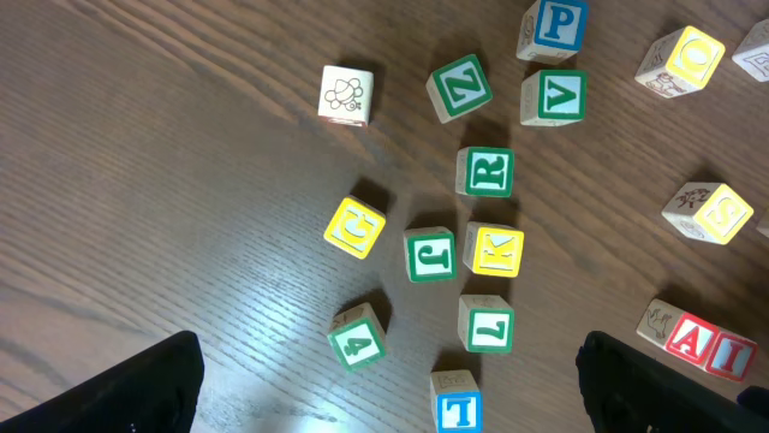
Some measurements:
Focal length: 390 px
Q: Does a band rising from the image's bottom edge touch the pale picture cube at (349, 83) before it touches the yellow cube at (356, 226)?
A: No
Q: In a y-up frame laid over the photo, is the y component of the offset vector from the pale picture cube at (349, 83) toward the yellow cube at (356, 226) negative or positive?
A: Negative
